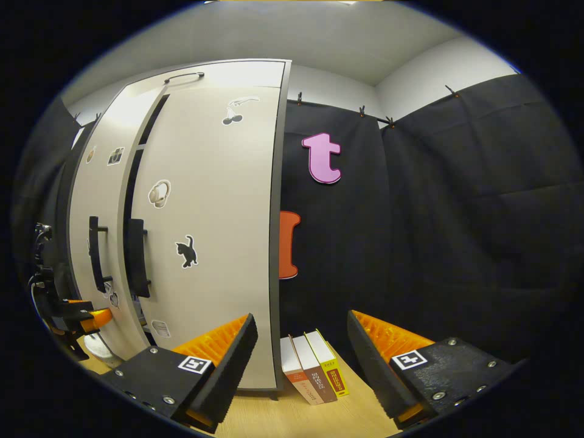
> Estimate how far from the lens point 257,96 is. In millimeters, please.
~337 mm.
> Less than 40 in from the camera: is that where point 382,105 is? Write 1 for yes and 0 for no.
0
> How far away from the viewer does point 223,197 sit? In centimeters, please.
~31 cm.
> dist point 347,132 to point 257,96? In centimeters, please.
~73 cm.
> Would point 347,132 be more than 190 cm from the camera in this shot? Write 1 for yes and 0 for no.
0
